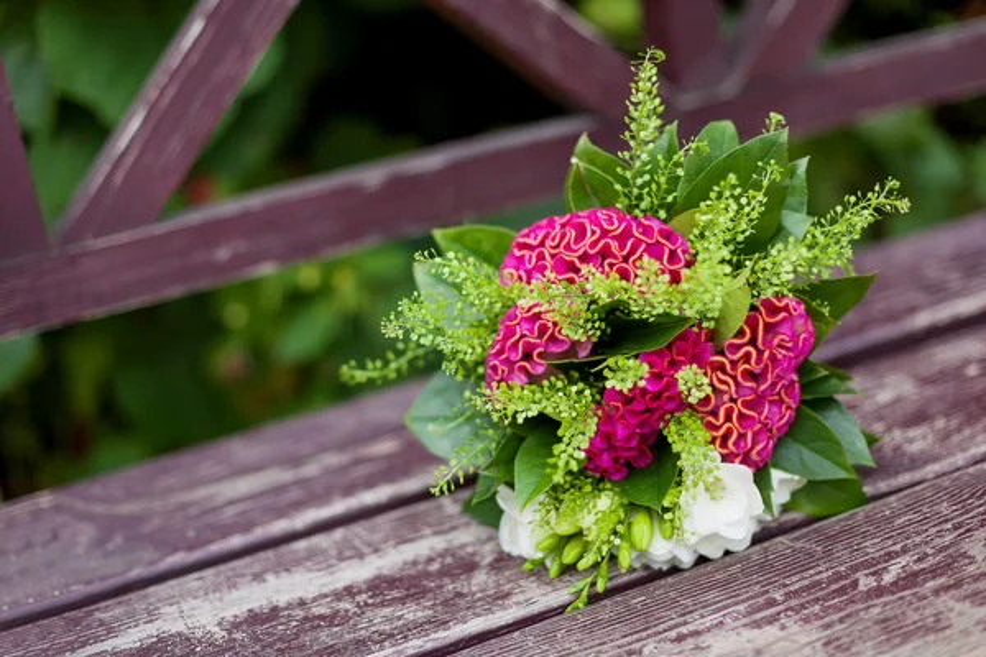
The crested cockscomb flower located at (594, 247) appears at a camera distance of 859 mm.
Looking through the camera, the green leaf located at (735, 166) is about 878 mm away.
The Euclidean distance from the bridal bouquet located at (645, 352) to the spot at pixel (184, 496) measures 347 mm.
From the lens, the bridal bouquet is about 854 mm away.
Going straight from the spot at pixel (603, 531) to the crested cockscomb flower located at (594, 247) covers 142 mm.
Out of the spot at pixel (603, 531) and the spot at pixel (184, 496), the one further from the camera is the spot at pixel (184, 496).
